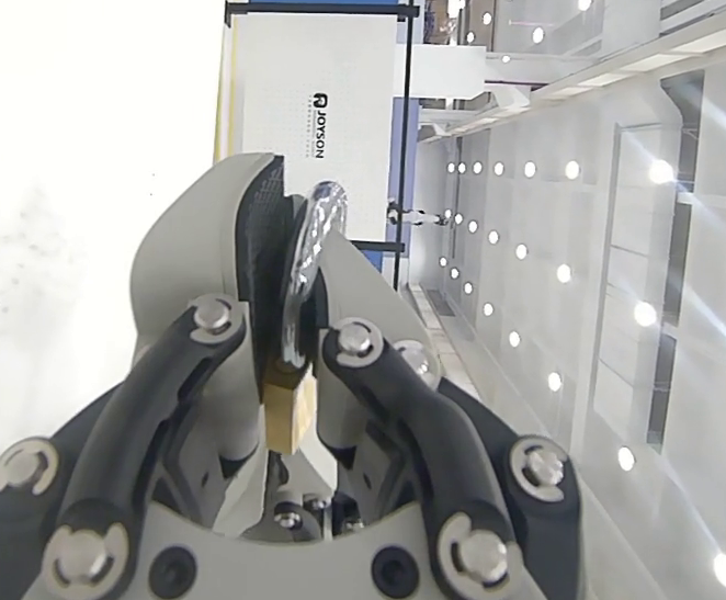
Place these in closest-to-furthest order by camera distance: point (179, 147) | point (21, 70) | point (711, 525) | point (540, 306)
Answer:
1. point (21, 70)
2. point (179, 147)
3. point (711, 525)
4. point (540, 306)

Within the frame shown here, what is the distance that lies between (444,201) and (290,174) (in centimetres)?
540.4

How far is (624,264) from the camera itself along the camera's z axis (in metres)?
6.104

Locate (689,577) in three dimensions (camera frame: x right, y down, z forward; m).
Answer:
(2.981, 2.530, 5.440)

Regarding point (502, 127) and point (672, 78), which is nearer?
point (672, 78)

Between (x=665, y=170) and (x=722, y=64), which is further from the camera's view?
(x=665, y=170)

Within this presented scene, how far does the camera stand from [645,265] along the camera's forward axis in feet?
19.194

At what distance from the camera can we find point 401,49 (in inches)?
110.85

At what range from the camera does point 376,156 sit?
296.6 centimetres

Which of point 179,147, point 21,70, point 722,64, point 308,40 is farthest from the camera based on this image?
point 722,64

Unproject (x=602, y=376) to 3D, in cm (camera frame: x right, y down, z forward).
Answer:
(269.3, 84.2, 645.0)

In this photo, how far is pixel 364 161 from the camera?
297.5 centimetres

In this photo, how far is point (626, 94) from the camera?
5774 millimetres

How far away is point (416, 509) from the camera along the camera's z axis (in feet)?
0.342

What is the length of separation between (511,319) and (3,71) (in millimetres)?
7956

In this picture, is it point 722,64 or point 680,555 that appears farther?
point 680,555

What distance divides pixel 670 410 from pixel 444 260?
11.915ft

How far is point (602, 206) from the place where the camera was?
20.609ft

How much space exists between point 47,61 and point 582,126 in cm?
704.6

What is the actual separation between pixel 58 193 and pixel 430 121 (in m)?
7.987

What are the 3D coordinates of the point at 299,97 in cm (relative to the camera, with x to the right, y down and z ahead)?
(-35.3, -116.2, 288.0)

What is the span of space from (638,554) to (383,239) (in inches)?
193.63

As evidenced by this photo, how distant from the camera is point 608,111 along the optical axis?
237.63 inches
